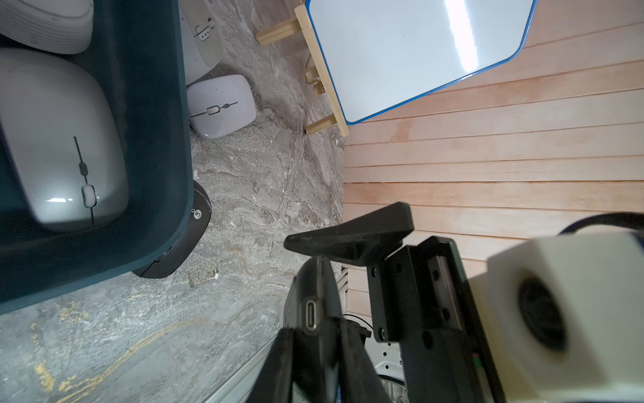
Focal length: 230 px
Find the depth of the point at (334, 162). -> About 63.1 cm.
Given the point at (168, 160) and the point at (205, 184), return the one farther from the camera. -> The point at (205, 184).
Measure the straight-line distance from the point at (168, 160) to the point at (223, 226). -> About 13.2 cm.
